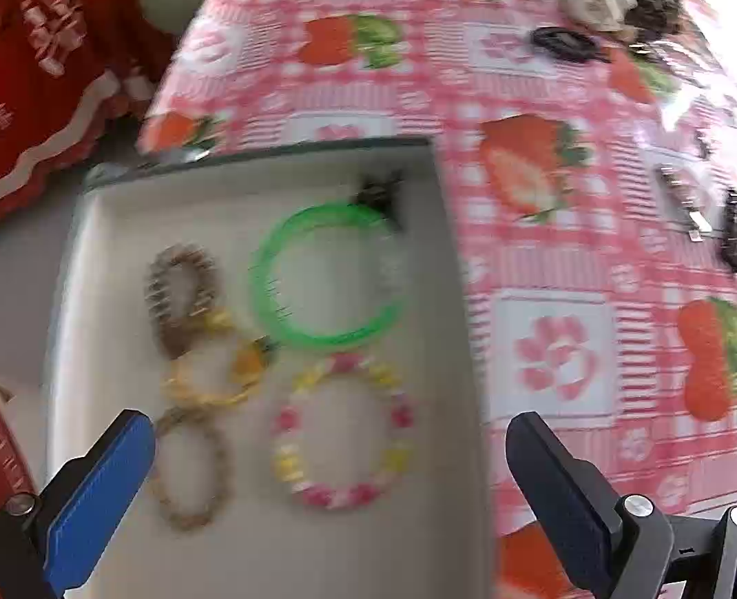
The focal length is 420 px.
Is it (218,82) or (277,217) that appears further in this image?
(218,82)

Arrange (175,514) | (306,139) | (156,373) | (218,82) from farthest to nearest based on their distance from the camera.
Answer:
(218,82) → (306,139) → (156,373) → (175,514)

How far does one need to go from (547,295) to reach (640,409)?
0.085 m

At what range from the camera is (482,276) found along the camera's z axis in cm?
22.2

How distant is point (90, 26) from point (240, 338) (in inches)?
32.09

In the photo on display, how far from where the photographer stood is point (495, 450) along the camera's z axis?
19.1 cm

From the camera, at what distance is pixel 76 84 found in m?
0.652

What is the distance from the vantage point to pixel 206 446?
0.619ft

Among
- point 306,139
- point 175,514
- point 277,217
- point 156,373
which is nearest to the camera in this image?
point 175,514

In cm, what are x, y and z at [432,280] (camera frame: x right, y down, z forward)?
(3.2, -0.9, 21.2)

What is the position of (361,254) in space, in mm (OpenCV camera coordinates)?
(-4, -23, 221)

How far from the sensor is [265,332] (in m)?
0.208

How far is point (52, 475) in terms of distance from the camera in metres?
0.157

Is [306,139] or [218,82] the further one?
[218,82]

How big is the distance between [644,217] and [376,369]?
7.87 inches

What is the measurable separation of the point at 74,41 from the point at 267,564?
0.918m

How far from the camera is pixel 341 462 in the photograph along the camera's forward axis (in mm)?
186

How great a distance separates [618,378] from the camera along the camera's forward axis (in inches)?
7.86

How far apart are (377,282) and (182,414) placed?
0.120 meters

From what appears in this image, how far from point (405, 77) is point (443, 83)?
28 mm

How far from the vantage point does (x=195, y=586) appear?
0.163m

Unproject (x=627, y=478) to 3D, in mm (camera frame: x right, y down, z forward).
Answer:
(140, 94, 181)

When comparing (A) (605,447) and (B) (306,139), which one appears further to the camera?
(B) (306,139)
